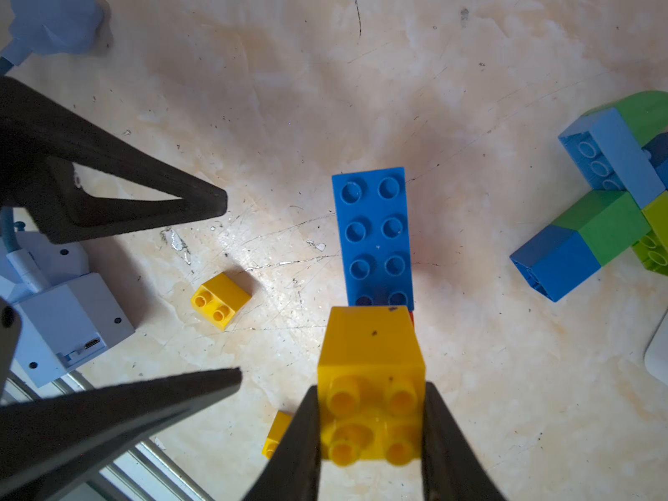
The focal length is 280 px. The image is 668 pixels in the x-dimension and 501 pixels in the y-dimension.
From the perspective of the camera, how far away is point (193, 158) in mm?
230

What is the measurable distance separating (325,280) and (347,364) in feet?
0.509

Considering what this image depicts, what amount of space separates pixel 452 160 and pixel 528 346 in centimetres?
16.1

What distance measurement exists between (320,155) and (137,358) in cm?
23.5

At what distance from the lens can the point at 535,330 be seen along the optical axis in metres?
0.222

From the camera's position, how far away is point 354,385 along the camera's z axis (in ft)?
0.263

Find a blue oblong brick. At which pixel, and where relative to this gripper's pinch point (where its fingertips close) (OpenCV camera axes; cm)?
(372,234), offset (0.7, -5.6, 3.0)

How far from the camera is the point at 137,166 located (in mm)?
121

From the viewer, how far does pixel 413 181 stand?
8.31 inches

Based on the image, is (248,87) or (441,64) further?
(248,87)

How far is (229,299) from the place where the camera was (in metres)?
0.225

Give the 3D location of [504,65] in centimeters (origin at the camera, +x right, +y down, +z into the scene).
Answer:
(12.3, -12.4, 18.7)

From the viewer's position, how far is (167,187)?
5.18 inches

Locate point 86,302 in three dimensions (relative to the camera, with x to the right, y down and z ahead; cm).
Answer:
(-17.7, 3.5, 22.4)

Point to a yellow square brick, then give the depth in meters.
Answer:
(370, 342), 0.090 meters

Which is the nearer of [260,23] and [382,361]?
[382,361]

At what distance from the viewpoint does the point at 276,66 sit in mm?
208

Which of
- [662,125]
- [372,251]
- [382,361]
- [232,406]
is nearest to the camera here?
[382,361]

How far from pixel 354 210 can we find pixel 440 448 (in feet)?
0.281
